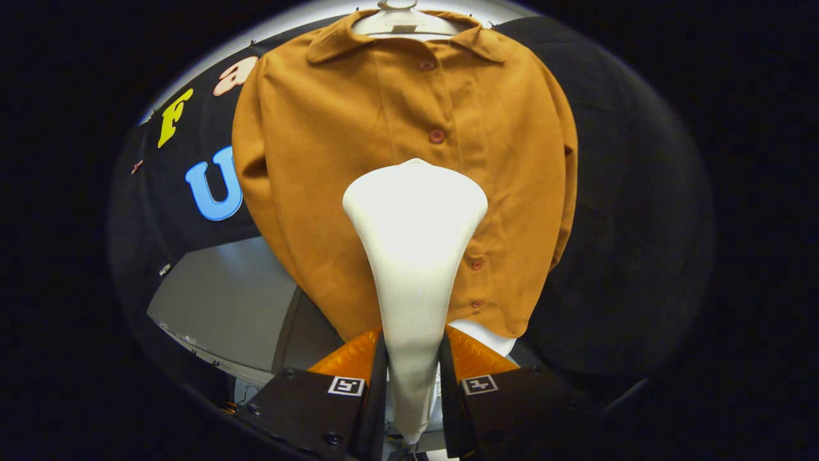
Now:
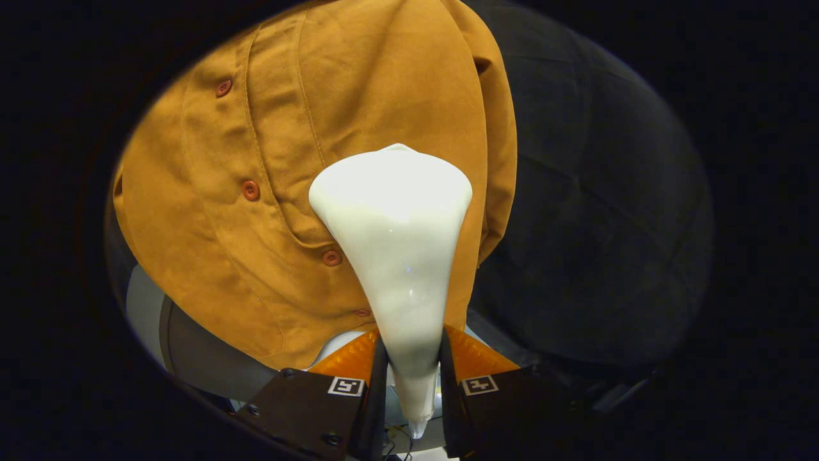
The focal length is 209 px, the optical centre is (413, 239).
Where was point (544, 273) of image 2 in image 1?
[580, 297]
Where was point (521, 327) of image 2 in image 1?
[554, 347]
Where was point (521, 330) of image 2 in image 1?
[553, 349]
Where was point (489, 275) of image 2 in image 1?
hidden
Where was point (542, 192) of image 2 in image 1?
[584, 228]
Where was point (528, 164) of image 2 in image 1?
[575, 204]
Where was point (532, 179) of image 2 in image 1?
[577, 217]
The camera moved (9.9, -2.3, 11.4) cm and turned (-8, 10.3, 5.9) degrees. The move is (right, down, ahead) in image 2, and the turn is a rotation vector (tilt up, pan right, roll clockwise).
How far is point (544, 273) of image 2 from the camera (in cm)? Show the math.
Match in image 1: (580, 297)
Lens distortion: too large to triangulate
Depth ≈ 54.1 cm
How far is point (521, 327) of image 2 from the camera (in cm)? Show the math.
Match in image 1: (554, 347)
Lens distortion: too large to triangulate
Depth ≈ 66.5 cm
